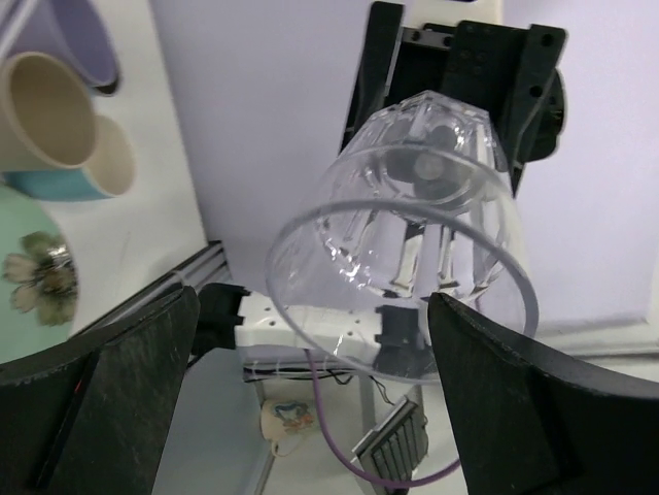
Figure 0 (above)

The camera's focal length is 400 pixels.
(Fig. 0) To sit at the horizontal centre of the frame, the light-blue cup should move right.
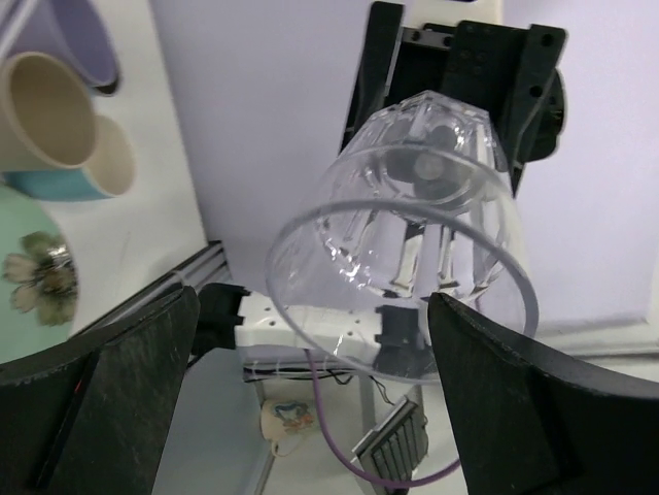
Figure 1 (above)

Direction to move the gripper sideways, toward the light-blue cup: left.
